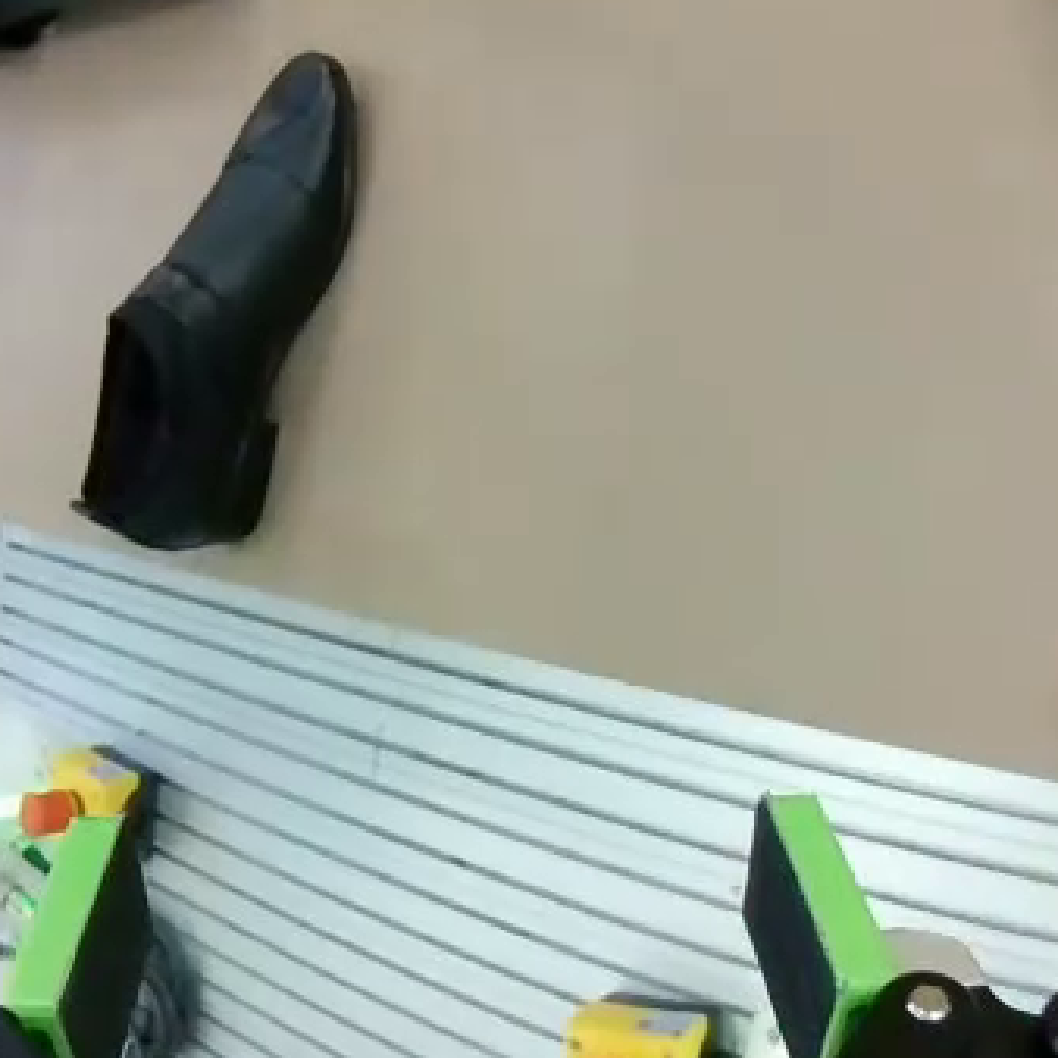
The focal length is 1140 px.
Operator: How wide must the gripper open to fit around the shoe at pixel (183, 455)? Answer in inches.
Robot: Approximately 3.3 in.
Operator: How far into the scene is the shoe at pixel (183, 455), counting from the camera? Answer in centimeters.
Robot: Estimated at 55.2 cm.
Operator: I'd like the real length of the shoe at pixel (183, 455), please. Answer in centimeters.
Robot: Probably 26.8 cm.
